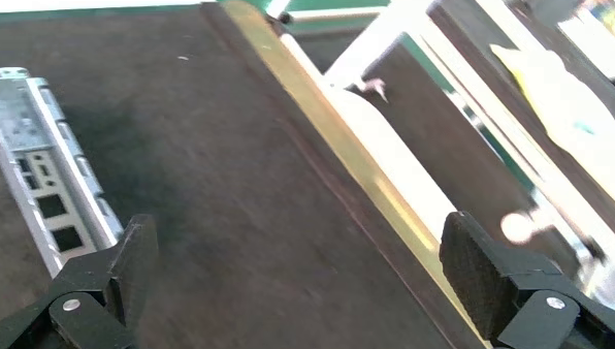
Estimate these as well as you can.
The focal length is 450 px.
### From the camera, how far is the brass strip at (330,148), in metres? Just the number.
0.414

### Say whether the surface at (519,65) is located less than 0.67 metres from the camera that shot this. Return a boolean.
False

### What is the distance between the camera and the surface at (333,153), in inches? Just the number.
16.3

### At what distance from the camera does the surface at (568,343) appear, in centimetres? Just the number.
10.2

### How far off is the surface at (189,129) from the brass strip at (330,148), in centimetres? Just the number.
13.7

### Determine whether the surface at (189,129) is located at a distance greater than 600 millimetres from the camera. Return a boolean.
False

